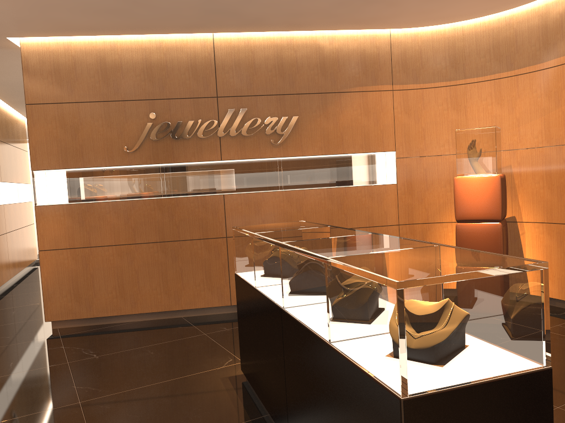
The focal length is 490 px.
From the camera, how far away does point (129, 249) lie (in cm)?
573

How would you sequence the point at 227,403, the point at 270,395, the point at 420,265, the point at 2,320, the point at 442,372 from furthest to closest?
the point at 2,320, the point at 227,403, the point at 270,395, the point at 420,265, the point at 442,372

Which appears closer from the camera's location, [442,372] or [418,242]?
[442,372]

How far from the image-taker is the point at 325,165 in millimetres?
5963

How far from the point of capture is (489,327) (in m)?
1.64

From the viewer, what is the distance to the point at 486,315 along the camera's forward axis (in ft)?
5.35

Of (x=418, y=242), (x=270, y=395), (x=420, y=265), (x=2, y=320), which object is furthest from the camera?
(x=2, y=320)

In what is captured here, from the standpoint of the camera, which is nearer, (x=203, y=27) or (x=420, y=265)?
(x=420, y=265)

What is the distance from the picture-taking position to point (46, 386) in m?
4.00

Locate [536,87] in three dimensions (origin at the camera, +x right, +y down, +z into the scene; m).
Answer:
(2.78, -1.36, 5.35)

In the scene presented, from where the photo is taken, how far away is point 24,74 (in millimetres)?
5487

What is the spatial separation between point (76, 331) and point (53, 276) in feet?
2.27

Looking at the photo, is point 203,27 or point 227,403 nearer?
point 227,403

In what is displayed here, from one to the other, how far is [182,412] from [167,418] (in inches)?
4.7

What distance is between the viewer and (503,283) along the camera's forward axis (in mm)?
1648

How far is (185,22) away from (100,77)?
1.21 m

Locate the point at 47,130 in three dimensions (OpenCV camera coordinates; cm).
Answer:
(-266, -92, 555)

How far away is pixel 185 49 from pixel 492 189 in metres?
3.73

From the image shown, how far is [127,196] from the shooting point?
224 inches

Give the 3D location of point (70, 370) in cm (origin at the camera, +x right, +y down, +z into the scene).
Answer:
(-187, 141, 432)

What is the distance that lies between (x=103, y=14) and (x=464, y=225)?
4275 millimetres

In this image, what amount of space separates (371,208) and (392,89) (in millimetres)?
1486

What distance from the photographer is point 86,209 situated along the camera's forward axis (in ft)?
18.5
